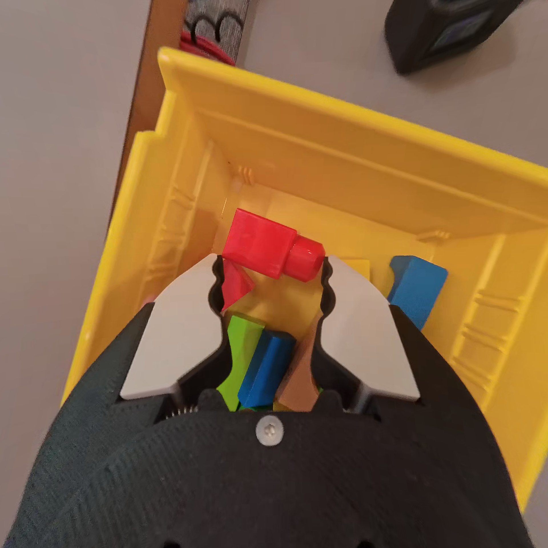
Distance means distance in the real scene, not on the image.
Between the spot at pixel (102,303) and the spot at pixel (410,97), the distance is 10.4 inches.
The spot at pixel (271,351) lies at a distance from the spot at pixel (417,203) of about 5.6 inches.
The distance between the lens and the spot at pixel (271,351) is 7.0 inches.
The camera is separated from the spot at pixel (417,203) by 5.6 inches.
From where the picture was taken, the spot at pixel (433,22) is about 5.7 inches away.
The spot at pixel (433,22) and the spot at pixel (176,332) are 9.2 inches apart.
From the lens, the spot at pixel (410,97) is about 7.5 inches away.
Out of the spot at pixel (102,303) and the spot at pixel (176,332), the one further from the camera is the spot at pixel (102,303).
